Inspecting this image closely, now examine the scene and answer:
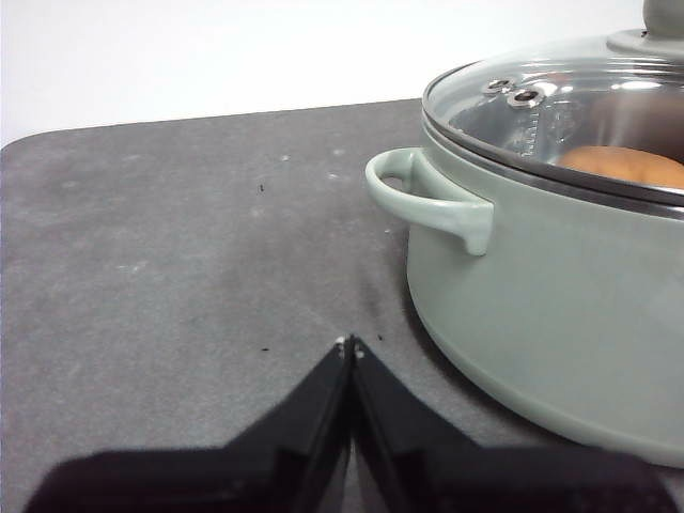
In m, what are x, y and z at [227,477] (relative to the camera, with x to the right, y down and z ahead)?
(-0.013, 0.024, 0.053)

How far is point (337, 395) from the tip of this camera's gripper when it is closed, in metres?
0.033

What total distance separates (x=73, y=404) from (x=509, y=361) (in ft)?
0.787

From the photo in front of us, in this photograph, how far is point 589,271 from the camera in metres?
0.179

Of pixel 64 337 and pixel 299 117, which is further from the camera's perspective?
pixel 299 117

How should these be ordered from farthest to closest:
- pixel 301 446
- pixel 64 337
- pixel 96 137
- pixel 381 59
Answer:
pixel 381 59 → pixel 96 137 → pixel 64 337 → pixel 301 446

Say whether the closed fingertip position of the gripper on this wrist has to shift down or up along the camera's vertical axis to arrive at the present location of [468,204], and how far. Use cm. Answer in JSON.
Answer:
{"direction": "up", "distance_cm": 4.9}

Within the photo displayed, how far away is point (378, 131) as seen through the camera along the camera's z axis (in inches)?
25.14

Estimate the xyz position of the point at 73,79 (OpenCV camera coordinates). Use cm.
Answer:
(-38.6, -24.8, 68.0)

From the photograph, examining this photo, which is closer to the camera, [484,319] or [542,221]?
[542,221]

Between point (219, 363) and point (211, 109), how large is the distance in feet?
1.754

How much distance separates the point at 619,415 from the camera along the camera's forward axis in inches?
7.84

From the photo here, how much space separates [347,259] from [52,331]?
215mm

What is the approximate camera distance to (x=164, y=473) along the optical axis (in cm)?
5.4

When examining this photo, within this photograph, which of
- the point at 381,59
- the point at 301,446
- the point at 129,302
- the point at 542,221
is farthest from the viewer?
the point at 381,59

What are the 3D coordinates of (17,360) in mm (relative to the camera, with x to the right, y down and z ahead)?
(-211, 66, 309)

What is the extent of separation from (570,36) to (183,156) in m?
0.615

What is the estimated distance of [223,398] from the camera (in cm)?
27.8

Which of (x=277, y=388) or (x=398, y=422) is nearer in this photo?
(x=398, y=422)

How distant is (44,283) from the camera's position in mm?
379

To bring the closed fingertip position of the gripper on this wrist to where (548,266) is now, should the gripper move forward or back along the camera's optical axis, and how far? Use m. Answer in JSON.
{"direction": "forward", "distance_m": 0.056}

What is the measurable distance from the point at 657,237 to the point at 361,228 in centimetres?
28.7

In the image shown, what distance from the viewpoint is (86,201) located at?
0.502 metres

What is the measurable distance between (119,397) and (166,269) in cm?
13.0

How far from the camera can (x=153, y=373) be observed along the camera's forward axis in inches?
11.63

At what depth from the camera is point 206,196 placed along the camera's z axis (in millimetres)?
503

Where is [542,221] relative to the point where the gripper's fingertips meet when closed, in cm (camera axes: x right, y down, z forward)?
(7.3, -4.0, 5.1)
